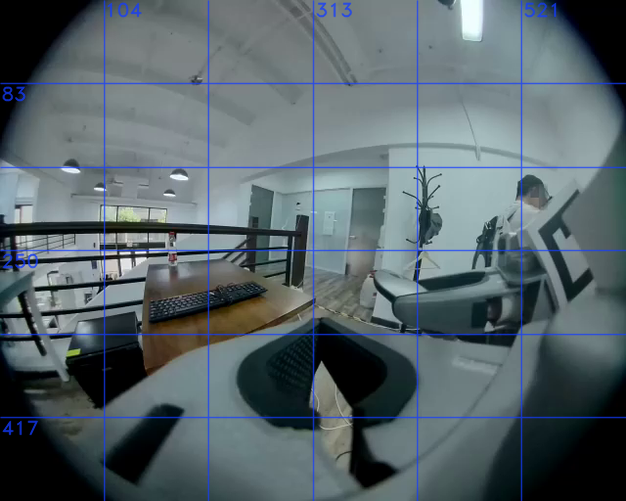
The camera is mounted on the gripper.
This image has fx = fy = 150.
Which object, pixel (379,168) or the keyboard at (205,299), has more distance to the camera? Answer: pixel (379,168)
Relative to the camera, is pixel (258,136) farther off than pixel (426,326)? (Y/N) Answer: Y
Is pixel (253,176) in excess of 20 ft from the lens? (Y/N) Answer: N
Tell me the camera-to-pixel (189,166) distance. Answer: 13.2 ft
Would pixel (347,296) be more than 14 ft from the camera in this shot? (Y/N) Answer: N
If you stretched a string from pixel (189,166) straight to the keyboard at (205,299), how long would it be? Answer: 21.2 ft
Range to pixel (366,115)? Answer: 5.0 ft
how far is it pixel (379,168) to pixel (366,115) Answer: 6.8 ft
